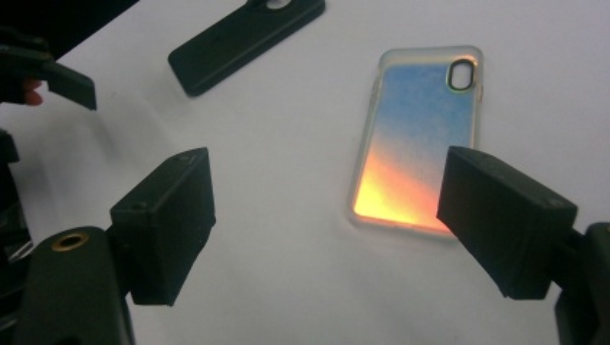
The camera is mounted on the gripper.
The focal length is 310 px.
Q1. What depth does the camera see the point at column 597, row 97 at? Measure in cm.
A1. 19.5

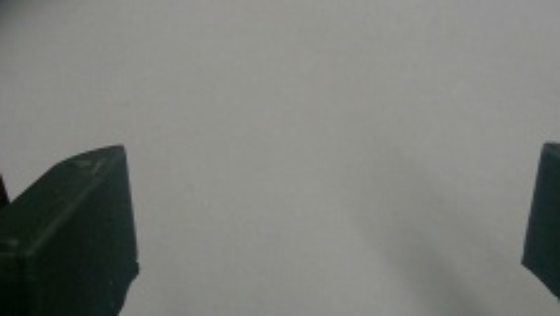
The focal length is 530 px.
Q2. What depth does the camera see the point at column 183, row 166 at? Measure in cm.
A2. 21.2

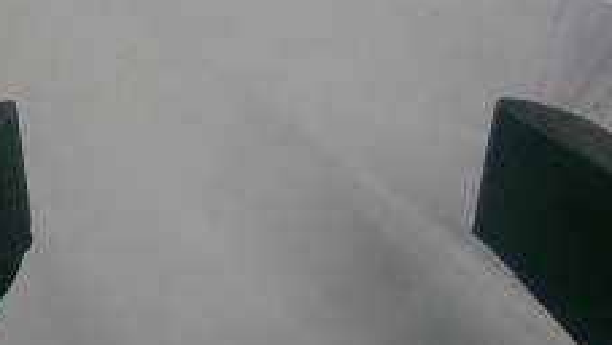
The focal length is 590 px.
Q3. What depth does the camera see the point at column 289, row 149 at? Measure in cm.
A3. 16.7

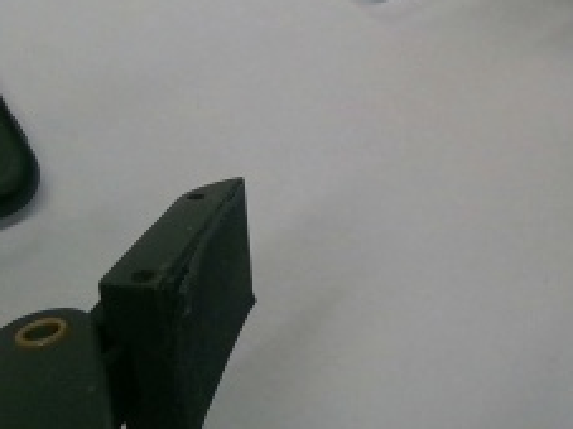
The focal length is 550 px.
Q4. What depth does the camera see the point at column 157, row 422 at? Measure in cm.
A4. 7.2

